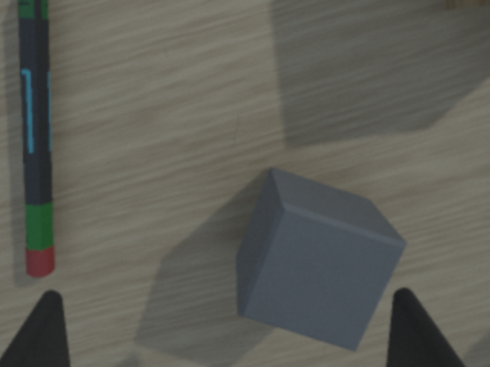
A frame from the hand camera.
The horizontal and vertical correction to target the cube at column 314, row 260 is 25 millimeters right and 1 millimeter up.
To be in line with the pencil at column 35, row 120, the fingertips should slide 63 millimeters left.
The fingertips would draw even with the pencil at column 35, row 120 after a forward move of 59 millimeters.
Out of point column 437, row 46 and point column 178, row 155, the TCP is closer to point column 178, row 155.
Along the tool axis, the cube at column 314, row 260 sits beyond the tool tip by 29 millimeters.
